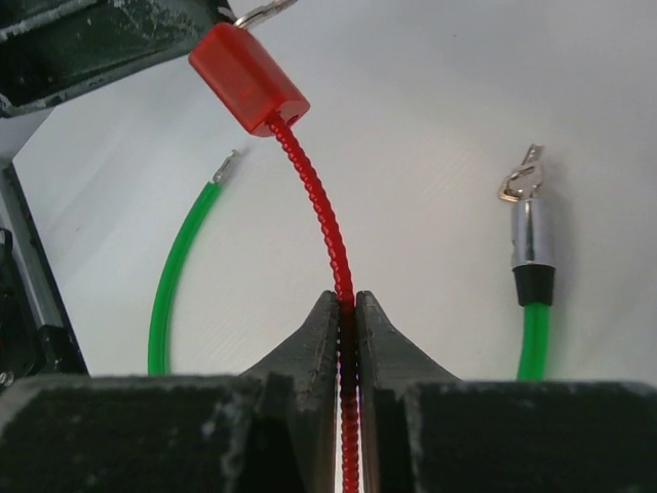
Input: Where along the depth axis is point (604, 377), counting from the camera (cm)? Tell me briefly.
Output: About 20.9 cm from the camera.
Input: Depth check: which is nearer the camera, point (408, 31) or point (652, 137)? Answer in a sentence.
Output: It looks like point (652, 137) is nearer.
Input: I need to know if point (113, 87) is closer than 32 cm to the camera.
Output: no
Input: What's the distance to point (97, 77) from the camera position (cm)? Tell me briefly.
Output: Close to 15.6 cm.
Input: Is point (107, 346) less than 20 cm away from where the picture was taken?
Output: no
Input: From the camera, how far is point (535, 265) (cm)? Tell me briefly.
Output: About 22.4 cm from the camera.
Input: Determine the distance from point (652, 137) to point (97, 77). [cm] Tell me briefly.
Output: Approximately 27.1 cm.
